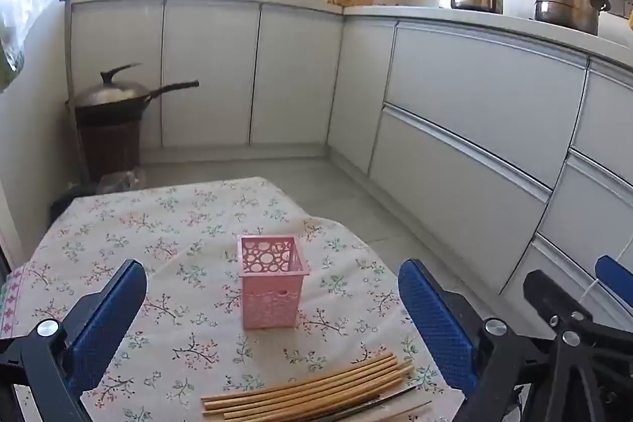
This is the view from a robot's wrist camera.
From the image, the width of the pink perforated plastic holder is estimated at 6.8 centimeters.
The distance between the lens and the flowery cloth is 32.5 centimeters.
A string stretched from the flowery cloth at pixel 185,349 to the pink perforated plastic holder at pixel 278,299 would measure 13.1 centimeters.
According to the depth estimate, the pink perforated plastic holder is 34.8 centimeters from the camera.
